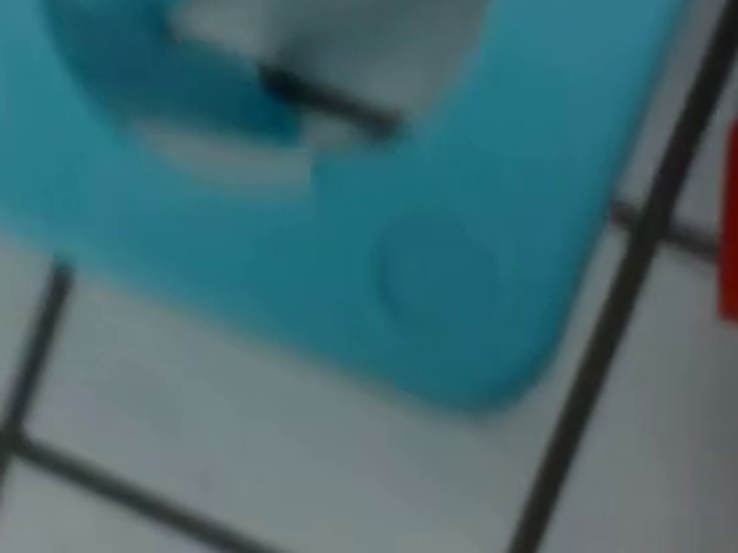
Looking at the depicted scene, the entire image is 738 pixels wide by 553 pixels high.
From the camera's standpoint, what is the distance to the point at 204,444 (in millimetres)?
169

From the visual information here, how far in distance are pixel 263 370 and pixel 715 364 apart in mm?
45

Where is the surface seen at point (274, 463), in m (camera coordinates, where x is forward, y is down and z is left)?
(0.168, 0.020, 0.010)

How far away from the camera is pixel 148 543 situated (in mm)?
168

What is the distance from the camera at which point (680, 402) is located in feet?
0.530

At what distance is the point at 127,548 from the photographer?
0.168 metres

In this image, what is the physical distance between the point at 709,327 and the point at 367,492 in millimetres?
38

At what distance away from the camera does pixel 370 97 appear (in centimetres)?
16.5

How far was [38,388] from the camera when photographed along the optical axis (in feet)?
0.555

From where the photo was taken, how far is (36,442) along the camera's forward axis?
6.68 inches

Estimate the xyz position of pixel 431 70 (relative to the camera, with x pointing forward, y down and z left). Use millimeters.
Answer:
(161, -20, -6)

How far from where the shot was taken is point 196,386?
0.556 ft

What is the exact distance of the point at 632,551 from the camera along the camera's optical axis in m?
0.163

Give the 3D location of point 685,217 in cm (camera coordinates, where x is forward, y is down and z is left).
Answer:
(16.1, -0.6, -3.1)
